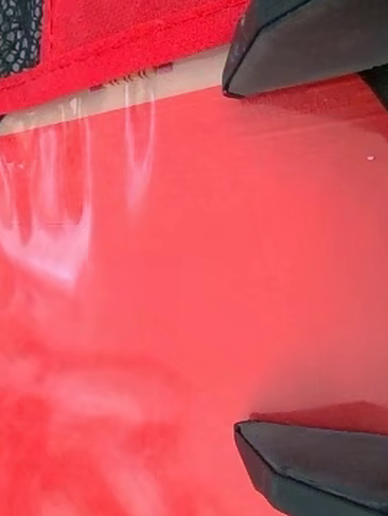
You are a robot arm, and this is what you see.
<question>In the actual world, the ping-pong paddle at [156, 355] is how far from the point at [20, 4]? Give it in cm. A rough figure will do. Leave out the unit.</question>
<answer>11</answer>
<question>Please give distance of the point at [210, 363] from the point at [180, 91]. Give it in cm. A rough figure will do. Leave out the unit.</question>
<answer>7</answer>
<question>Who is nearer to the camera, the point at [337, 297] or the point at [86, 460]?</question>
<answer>point at [337, 297]</answer>
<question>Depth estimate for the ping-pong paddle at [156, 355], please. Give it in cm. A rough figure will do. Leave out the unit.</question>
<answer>14</answer>
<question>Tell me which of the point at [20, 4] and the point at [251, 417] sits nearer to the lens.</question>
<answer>point at [251, 417]</answer>
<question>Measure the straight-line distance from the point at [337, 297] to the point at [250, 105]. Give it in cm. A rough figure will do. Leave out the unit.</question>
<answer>5</answer>
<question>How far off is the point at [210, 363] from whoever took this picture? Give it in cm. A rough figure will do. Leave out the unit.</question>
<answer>14</answer>
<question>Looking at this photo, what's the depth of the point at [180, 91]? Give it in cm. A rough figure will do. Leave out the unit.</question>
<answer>14</answer>
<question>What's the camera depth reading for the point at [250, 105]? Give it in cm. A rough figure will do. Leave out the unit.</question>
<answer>13</answer>
